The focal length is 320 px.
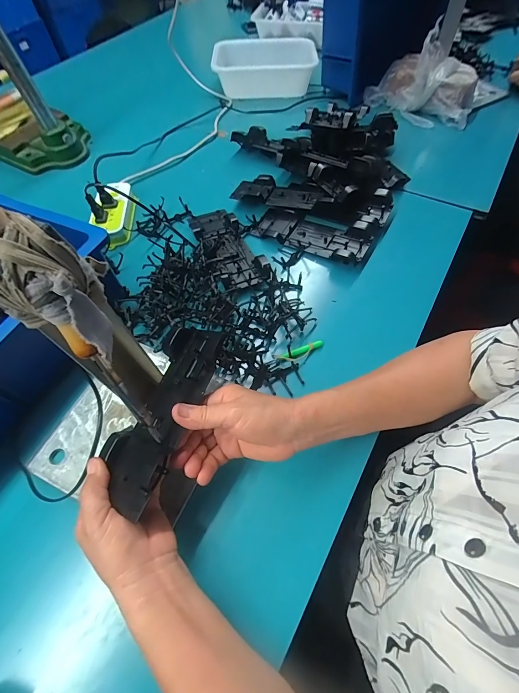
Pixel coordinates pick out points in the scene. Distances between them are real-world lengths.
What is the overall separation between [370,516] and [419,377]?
177mm

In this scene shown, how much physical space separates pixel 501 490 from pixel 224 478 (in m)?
0.27

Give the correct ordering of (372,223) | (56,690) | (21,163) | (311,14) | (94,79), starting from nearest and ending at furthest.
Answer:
1. (56,690)
2. (372,223)
3. (21,163)
4. (94,79)
5. (311,14)

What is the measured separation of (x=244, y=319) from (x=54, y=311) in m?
0.27

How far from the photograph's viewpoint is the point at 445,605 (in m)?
0.18

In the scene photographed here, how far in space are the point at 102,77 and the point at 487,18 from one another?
1193 mm

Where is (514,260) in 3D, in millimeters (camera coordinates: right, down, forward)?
(756, -250, 919)

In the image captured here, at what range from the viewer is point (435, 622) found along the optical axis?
18.5 centimetres

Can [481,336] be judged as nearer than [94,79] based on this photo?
Yes

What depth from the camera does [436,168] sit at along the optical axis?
2.607 ft

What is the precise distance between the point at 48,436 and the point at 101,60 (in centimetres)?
85.3

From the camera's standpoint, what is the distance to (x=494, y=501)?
0.20 m

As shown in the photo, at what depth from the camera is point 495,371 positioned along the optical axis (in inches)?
11.22

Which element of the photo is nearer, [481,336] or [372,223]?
[481,336]

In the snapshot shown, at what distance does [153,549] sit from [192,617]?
0.204ft

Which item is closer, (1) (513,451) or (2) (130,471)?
(1) (513,451)

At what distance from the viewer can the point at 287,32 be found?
2.995 ft

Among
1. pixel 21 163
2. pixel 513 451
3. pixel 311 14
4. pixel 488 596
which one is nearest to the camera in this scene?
pixel 488 596

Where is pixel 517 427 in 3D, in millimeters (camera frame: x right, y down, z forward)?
(177, 56, 209)

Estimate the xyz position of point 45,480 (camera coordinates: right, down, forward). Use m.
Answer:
(-0.245, 0.155, 0.376)

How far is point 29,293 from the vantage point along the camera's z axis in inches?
8.28

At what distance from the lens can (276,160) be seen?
1.944ft

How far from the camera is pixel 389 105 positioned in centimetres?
74.9
